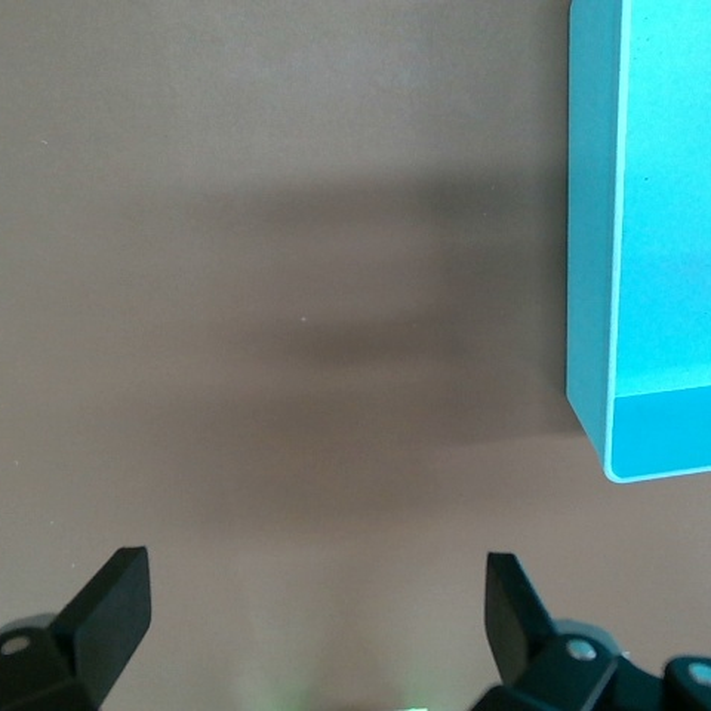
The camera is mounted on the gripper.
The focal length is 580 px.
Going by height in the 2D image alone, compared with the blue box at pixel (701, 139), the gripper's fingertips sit lower.
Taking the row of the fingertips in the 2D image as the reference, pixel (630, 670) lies below it.
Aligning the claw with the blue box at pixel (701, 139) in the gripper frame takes 10.0 in right and 7.3 in up.
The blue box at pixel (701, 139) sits 16.0 in from the gripper's fingertips.
